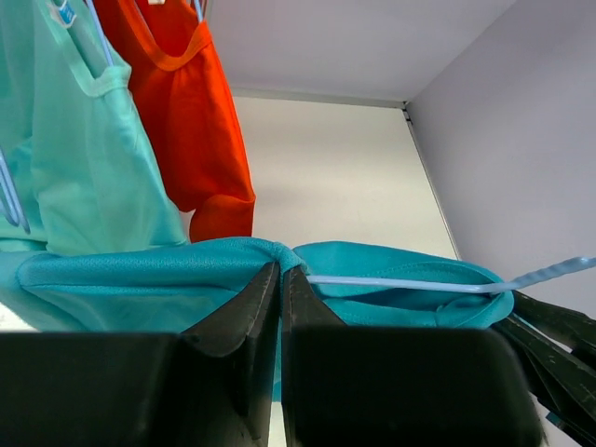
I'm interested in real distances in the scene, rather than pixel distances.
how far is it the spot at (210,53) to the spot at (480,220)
701mm.

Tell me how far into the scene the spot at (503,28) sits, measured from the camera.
711mm.

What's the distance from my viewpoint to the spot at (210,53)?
293mm.

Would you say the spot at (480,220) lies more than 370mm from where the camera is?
Yes.

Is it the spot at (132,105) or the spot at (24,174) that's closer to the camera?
The spot at (132,105).

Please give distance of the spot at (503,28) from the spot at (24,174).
865mm.

